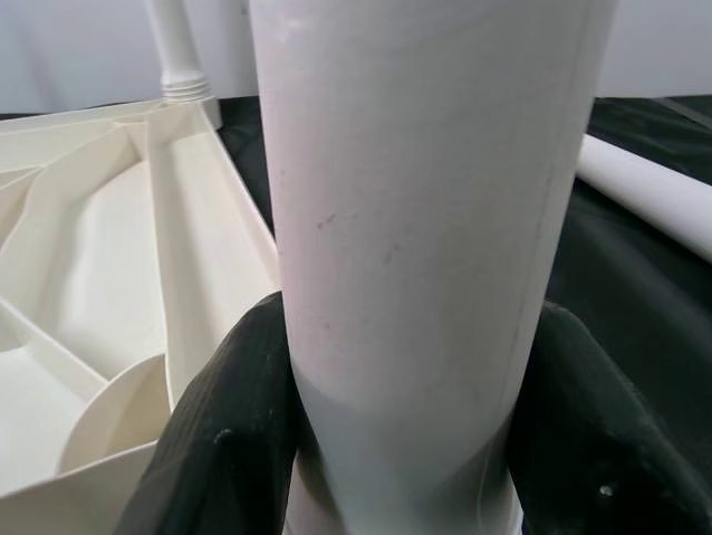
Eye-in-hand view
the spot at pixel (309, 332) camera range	59 mm.
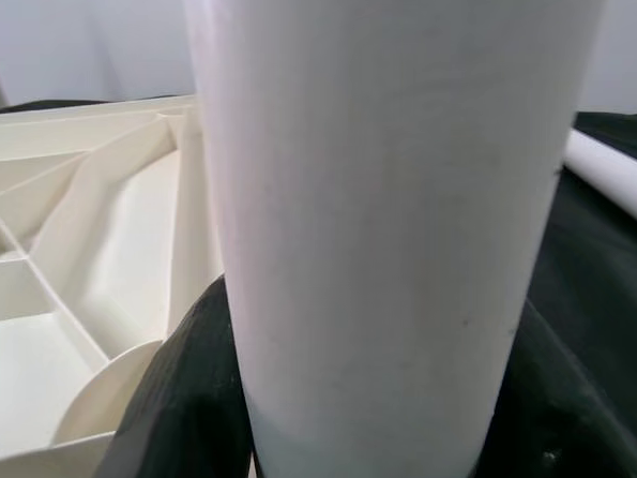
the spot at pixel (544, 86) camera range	50 mm.
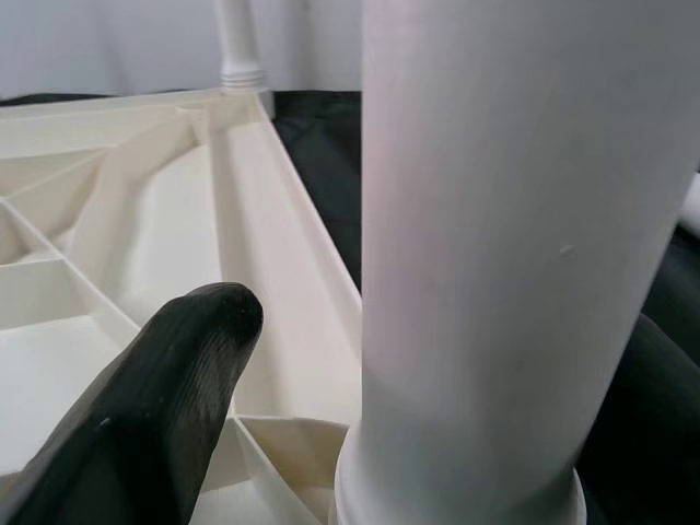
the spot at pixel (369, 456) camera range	70 mm.
